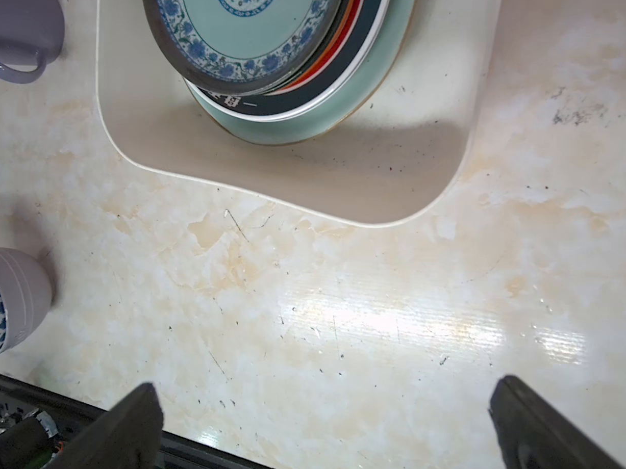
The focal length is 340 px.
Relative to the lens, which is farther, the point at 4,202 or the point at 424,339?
the point at 4,202

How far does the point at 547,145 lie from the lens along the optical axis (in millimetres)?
201

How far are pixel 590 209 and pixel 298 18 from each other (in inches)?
8.36

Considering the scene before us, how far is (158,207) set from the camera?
35.2 centimetres

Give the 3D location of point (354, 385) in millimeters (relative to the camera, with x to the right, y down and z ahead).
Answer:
(35, 117, 296)

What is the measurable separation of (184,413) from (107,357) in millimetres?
123

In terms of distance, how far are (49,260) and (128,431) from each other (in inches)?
18.25

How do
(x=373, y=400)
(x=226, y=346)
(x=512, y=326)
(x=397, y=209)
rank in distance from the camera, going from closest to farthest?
(x=397, y=209), (x=512, y=326), (x=373, y=400), (x=226, y=346)

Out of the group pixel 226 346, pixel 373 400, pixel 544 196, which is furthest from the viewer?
pixel 226 346

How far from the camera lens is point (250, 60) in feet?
0.755

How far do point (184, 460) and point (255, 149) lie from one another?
0.336 meters

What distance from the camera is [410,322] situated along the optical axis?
0.264 meters

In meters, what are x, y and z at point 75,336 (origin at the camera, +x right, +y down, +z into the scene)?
(-0.296, 0.117, 0.457)

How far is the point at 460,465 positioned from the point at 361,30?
0.301m

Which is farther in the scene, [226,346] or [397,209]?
[226,346]

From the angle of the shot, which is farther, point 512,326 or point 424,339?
point 424,339

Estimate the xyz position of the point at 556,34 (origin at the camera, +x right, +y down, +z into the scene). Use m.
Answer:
(0.144, -0.111, 0.187)

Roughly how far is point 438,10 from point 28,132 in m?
0.472

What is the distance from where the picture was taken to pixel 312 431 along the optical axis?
32.5 cm

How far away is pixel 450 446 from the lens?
271mm

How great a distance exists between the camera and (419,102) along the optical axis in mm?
226

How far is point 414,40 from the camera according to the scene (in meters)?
0.219

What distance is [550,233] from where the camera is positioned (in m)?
0.211
